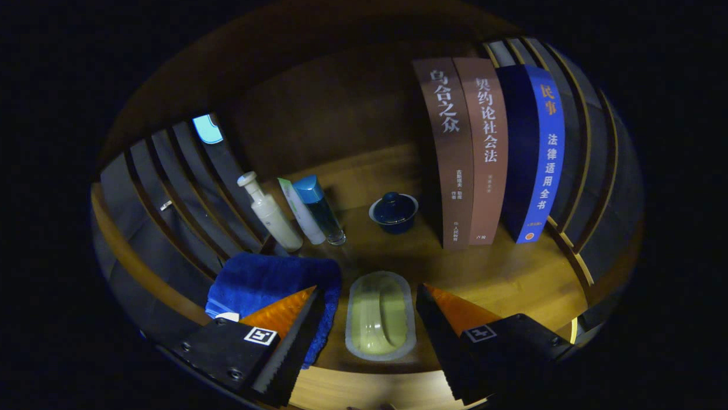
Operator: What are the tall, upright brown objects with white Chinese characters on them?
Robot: They are books standing upright with their spines facing the camera.
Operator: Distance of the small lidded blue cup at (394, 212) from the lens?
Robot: 278 millimetres
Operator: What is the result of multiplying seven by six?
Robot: Forty-two.
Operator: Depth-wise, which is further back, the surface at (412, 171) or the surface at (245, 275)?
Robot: the surface at (412, 171)
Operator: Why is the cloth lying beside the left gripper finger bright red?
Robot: The cloth beside the left gripper finger is not red; it is blue.
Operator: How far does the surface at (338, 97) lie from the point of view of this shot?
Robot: 275 millimetres
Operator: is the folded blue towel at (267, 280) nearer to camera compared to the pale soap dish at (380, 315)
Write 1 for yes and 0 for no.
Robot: 0
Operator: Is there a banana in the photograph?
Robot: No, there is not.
